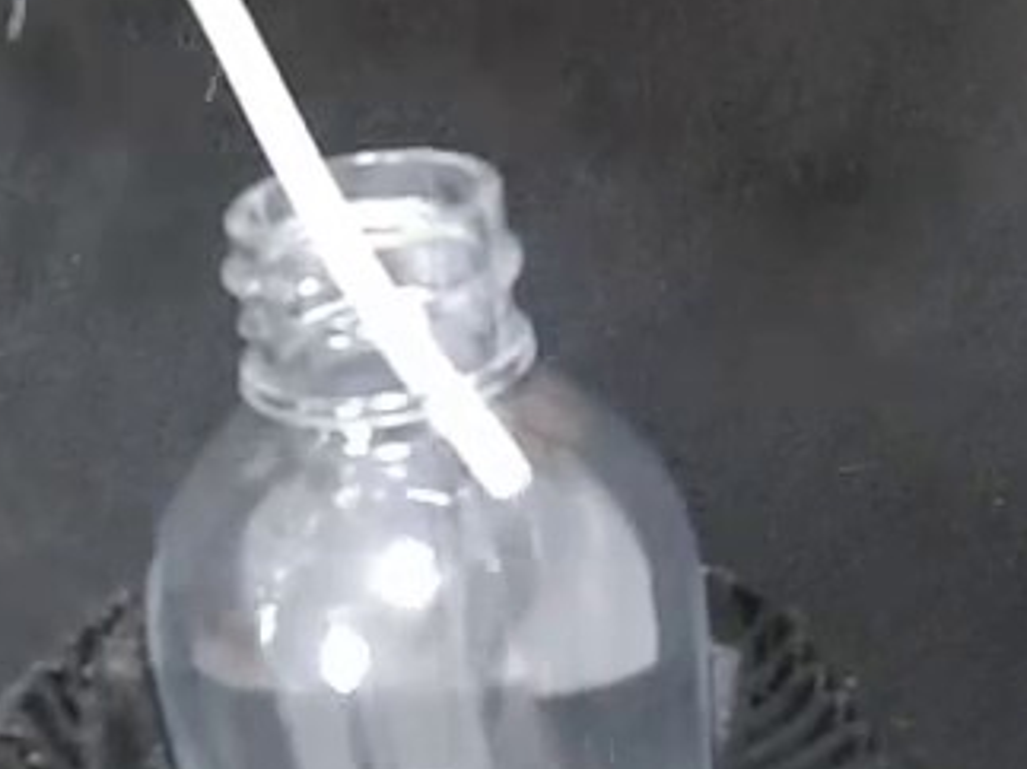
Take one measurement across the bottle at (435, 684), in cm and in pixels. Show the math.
True span ≈ 4.4 cm
Edge pixels: (160, 684), (707, 684)
Span in the image = 707 - 160 = 547 px
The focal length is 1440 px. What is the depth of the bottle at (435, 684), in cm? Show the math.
Depth = focal length · true span / span in the image = 1440 · 4.4 / 547 = 11.6 cm
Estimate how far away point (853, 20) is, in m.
0.172
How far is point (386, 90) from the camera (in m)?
0.170
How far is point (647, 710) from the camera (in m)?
0.113
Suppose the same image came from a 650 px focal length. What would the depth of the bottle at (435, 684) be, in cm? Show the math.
Depth = focal length · true span / span in the image = 650 · 4.4 / 547 = 5.2 cm
